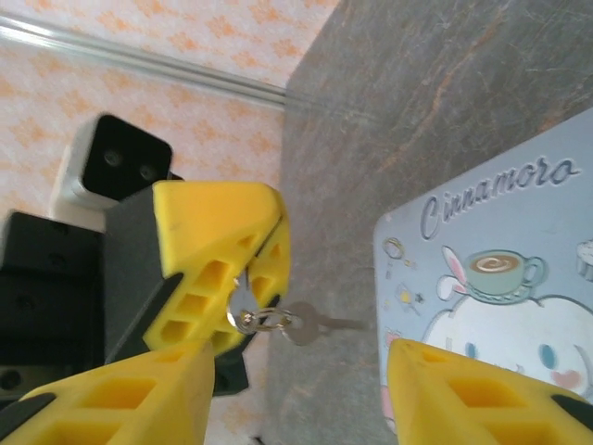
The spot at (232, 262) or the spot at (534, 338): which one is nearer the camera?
spot at (232, 262)
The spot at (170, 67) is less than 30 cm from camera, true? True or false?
false
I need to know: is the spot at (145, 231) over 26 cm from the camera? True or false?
false
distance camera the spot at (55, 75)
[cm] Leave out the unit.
68.9
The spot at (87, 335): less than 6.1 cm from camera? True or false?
false
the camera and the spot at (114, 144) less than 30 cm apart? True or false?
true
